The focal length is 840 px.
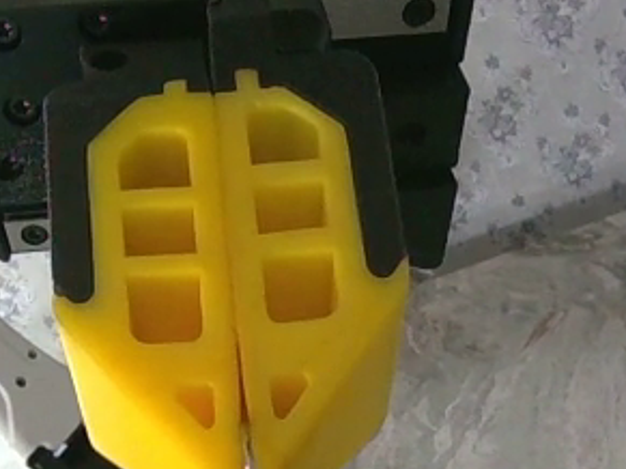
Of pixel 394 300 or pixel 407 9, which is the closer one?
pixel 394 300

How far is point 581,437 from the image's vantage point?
20.65 inches

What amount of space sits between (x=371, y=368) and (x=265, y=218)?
0.03m

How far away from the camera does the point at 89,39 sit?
0.15 meters

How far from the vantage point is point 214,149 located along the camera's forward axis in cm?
12.7

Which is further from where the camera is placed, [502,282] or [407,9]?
[502,282]

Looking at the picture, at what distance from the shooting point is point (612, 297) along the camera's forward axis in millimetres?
638

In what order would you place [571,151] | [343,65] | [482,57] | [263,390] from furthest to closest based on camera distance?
[571,151], [482,57], [343,65], [263,390]

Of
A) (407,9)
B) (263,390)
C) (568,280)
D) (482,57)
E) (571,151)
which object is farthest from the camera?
(571,151)

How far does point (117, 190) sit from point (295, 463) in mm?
47

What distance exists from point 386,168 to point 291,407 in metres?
0.04

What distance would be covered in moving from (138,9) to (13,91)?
0.089 feet

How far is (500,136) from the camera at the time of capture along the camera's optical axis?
75.3 centimetres

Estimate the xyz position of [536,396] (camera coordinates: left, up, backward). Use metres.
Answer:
(-0.149, -0.109, -0.567)

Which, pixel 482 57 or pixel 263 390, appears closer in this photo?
pixel 263 390

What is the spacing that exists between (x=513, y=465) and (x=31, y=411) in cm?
29.3

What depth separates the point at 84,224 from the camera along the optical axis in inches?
4.71

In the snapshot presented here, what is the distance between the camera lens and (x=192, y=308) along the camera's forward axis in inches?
4.69

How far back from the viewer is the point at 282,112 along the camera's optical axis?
13.1 centimetres

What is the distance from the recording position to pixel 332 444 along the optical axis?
0.12 meters

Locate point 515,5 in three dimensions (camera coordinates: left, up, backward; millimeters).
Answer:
(-158, 179, -708)

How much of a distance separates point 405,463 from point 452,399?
0.218 feet

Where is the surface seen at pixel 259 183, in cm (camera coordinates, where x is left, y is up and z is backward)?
(0.8, 0.7, -12.4)
